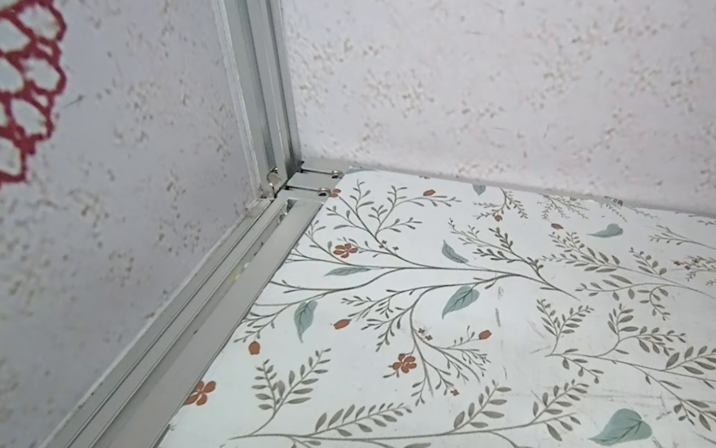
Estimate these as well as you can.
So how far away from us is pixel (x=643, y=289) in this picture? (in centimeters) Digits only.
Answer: 30.6
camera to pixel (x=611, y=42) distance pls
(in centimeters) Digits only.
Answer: 36.8
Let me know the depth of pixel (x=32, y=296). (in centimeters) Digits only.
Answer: 30.7
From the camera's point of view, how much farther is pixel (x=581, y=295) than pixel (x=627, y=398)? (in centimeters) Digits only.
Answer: 6.6
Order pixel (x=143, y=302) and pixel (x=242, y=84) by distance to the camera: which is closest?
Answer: pixel (x=143, y=302)
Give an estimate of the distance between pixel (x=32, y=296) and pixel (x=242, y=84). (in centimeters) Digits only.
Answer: 21.8
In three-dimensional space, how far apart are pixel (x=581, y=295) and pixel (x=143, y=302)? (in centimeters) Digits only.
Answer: 29.4
